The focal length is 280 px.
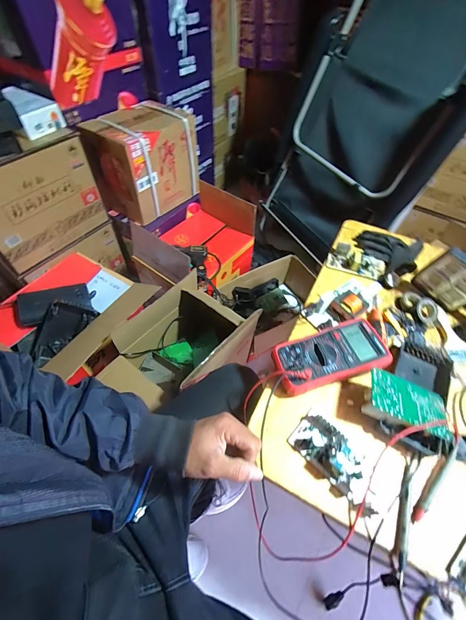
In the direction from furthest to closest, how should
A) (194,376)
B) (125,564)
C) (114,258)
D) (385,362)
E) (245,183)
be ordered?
(245,183) > (114,258) > (194,376) > (385,362) > (125,564)

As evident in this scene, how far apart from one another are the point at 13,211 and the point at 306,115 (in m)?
1.056

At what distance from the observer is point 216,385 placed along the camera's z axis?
1.844ft

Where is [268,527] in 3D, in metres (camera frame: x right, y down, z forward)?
(0.094, 0.581, 0.756)

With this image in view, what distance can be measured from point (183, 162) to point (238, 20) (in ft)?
2.616

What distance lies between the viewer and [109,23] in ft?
2.719

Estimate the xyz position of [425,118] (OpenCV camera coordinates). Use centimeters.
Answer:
(52.2, -52.1, 77.1)

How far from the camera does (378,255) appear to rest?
0.665 meters

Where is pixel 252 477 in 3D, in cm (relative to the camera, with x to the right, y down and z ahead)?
(2.4, 20.2, 34.3)

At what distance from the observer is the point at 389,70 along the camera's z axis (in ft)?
2.891

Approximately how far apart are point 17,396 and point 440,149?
1008 millimetres

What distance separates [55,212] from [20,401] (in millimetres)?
770

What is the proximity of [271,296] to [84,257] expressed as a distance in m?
0.728

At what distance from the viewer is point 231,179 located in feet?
5.344

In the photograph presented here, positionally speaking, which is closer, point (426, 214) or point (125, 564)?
point (125, 564)

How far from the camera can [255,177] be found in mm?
1466

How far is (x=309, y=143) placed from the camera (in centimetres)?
111.7

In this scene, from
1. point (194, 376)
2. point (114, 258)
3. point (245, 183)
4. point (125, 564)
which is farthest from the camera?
point (245, 183)

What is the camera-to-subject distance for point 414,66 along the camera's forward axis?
2.726 ft

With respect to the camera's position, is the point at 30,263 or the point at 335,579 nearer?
the point at 335,579

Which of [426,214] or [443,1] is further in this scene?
[426,214]

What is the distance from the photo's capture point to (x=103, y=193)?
1.045 m

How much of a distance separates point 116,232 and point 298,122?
2.707ft
